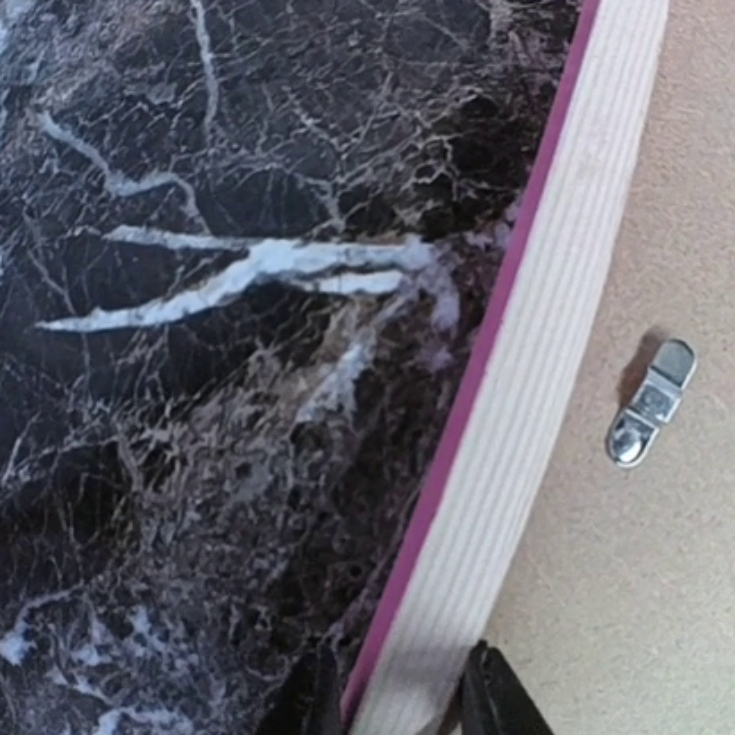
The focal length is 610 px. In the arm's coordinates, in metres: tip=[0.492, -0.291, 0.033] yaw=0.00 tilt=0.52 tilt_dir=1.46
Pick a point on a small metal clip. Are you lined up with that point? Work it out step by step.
Small metal clip: at (655, 403)
Going straight down, the gripper lands at: (400, 670)
Gap right in the image ≈ 0.048 m
Gap up in the image ≈ 0.045 m
Image right, in the arm's axes = (cos(yaw), sin(yaw)) = (cos(0.00), sin(0.00)) = (1.000, 0.000)
Image up, in the arm's axes = (-sin(yaw), cos(yaw)) = (0.000, 1.000)
Move = gap right × image right + gap up × image up = 0.048 × (1.000, 0.000) + 0.045 × (0.000, 1.000) = (0.048, 0.045) m
Goal = tip + move = (0.492, -0.291) + (0.048, 0.045) = (0.540, -0.246) m
Length of the move = √(0.048² + 0.045²) = 0.066 m
Lined up (within 0.02 m)? 0.066 ≥ 0.02, so no
